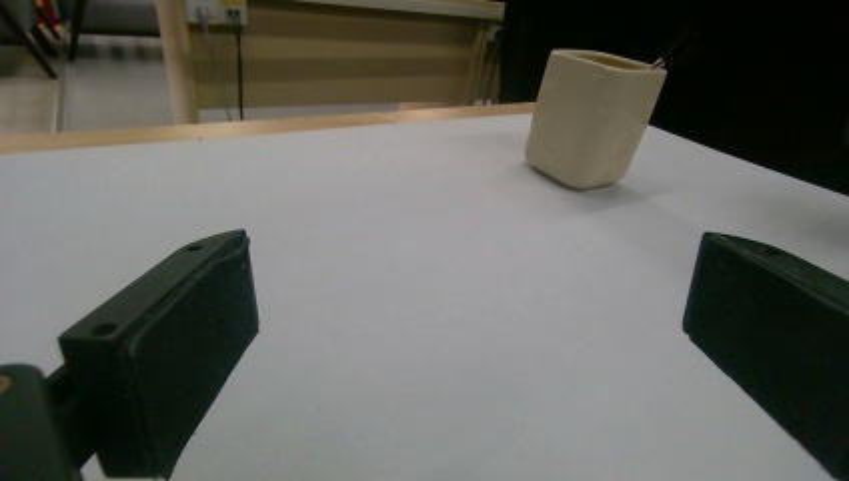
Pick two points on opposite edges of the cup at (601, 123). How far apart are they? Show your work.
Actual span: about 9.5 cm
Endpoints: (537, 104), (641, 135)
Span in the image = sqrt((641 - 537)^2 + (135 - 104)^2) = 109 px
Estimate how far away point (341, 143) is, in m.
0.414
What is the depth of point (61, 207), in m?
0.263
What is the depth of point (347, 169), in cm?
36.7
